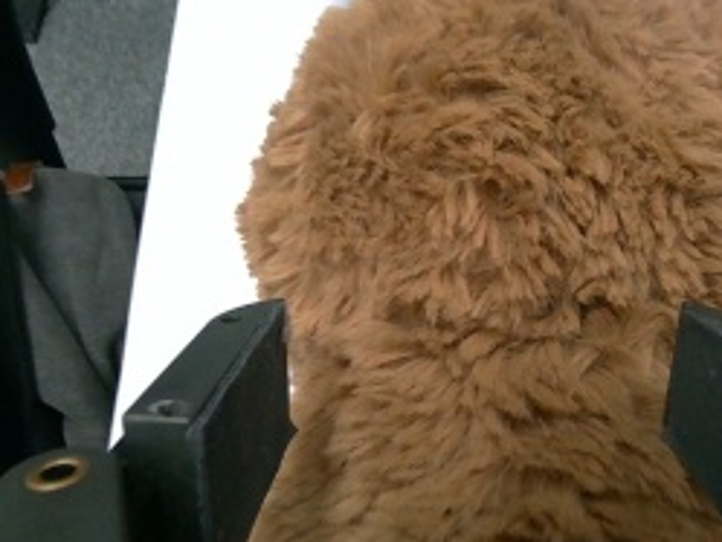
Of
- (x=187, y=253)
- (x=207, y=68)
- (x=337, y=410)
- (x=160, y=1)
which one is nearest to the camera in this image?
(x=337, y=410)

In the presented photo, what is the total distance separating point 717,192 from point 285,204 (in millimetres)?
83

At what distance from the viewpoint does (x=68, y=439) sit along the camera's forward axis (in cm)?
30.0

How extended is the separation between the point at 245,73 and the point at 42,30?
112.1cm

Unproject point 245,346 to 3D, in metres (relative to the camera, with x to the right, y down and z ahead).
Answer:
(-0.014, 0.010, 0.081)

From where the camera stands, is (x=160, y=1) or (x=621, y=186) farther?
(x=160, y=1)

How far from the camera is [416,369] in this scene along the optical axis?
0.341 ft

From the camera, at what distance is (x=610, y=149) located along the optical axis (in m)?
0.108

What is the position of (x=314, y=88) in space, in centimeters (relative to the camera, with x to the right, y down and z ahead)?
(-0.9, -3.5, 12.5)

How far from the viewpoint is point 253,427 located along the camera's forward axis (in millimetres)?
79

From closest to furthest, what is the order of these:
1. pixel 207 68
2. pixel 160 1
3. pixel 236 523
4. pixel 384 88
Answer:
pixel 236 523, pixel 384 88, pixel 207 68, pixel 160 1

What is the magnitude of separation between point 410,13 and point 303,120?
0.095ft

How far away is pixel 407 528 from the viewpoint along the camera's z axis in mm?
94

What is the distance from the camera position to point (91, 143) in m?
1.089

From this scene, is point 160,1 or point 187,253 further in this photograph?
point 160,1

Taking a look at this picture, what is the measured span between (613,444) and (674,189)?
48 mm

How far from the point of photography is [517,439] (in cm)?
9.5

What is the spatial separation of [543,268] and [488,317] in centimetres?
1.2

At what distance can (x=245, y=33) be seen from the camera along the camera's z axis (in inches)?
10.81

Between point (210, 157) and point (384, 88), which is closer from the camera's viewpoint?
point (384, 88)

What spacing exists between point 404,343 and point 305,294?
2.5cm

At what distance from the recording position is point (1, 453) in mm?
284

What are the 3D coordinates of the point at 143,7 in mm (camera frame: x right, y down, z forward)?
(-396, -485, 1215)
